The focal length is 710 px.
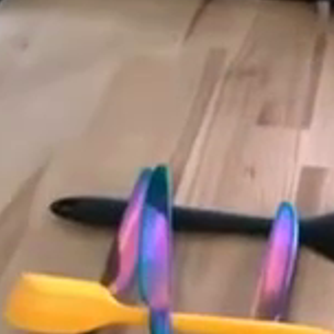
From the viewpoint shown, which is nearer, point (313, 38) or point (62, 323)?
point (62, 323)

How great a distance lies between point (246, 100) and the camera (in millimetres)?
614

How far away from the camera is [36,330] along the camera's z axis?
0.489 m

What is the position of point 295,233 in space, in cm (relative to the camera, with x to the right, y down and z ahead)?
(8.8, 4.7, 49.5)

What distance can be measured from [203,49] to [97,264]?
24.3 centimetres

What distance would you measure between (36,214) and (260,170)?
0.163m

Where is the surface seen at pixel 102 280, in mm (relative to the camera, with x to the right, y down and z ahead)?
(-40, 76, 509)

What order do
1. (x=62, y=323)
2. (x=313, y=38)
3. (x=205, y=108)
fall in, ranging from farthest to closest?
(x=313, y=38)
(x=205, y=108)
(x=62, y=323)

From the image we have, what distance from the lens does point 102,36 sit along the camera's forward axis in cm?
70.1

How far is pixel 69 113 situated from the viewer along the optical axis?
24.92 inches

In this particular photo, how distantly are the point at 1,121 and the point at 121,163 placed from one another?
11.3 centimetres

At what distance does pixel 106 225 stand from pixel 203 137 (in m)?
0.109

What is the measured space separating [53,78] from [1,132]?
0.237ft

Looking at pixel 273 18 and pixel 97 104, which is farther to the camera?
pixel 273 18

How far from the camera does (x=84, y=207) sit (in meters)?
0.542

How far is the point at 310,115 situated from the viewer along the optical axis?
0.590m

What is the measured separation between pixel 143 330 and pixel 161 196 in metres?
0.095

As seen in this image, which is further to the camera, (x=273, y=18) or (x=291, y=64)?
(x=273, y=18)

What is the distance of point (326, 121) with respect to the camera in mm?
581

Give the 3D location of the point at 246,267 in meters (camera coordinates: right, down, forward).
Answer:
(0.055, 0.069, 0.495)

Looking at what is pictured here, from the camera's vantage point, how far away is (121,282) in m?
0.492

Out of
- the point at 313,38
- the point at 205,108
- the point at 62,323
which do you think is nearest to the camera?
the point at 62,323

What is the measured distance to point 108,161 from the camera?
1.927ft
